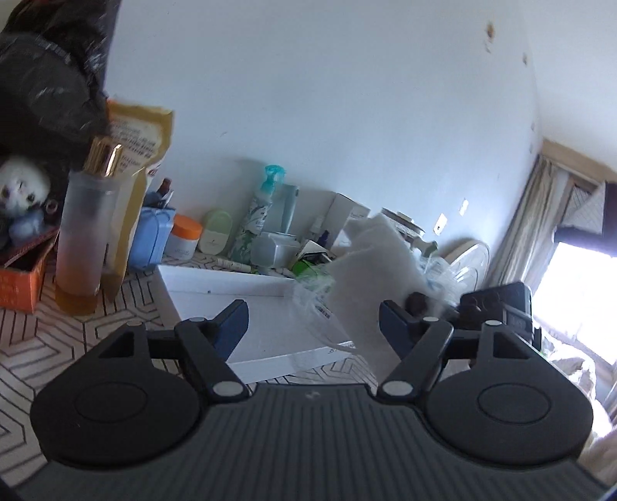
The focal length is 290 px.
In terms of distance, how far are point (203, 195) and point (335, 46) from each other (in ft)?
1.382

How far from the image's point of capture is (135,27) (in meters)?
0.287

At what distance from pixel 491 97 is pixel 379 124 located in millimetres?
876

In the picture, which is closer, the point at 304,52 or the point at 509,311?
the point at 509,311

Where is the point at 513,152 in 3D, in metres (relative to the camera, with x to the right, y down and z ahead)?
(1.423, -0.606, 1.601)

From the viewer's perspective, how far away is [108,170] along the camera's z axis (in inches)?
8.24

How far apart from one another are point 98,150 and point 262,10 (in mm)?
410

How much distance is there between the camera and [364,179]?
0.766 m

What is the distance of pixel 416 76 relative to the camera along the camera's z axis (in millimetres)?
715

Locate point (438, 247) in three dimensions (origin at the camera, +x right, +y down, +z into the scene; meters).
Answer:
(0.621, 0.046, 1.325)

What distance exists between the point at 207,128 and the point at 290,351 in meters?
0.388

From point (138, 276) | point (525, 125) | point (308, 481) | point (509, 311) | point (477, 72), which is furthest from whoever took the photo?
point (525, 125)

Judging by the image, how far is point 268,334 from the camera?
0.395 metres

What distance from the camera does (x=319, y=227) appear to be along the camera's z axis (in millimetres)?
706

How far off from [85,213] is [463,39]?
3.964 ft

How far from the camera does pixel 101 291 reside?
0.278 meters

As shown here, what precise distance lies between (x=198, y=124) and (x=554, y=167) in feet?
9.905

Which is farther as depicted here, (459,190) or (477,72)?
(459,190)

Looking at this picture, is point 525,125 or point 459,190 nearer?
point 459,190

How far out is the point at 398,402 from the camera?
0.179 feet

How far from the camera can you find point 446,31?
708 millimetres

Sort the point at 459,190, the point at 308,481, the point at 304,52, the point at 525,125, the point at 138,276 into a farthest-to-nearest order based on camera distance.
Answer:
1. the point at 525,125
2. the point at 459,190
3. the point at 304,52
4. the point at 138,276
5. the point at 308,481

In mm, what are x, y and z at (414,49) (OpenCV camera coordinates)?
(294, -543, 661)
